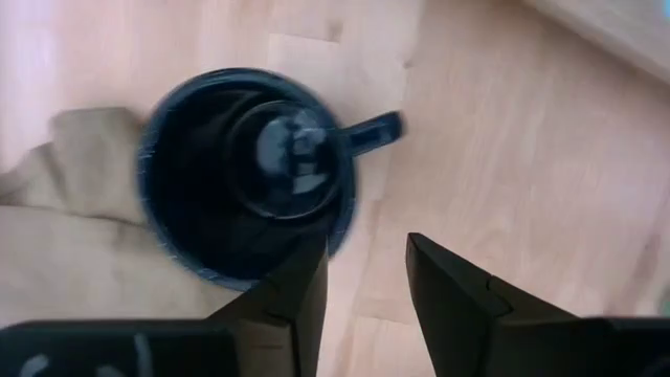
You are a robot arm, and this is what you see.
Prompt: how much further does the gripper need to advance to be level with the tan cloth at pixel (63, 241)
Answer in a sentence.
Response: In the gripper's forward direction, the gap from the tips to the tan cloth at pixel (63, 241) measures 3.9 inches.

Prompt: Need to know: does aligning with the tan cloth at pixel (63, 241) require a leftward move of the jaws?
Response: yes

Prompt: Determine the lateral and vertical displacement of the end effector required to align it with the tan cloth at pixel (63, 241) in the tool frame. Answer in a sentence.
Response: To line the gripper up with the tan cloth at pixel (63, 241) in its own frame, it should move 7.6 inches to the left and 2.0 inches down.

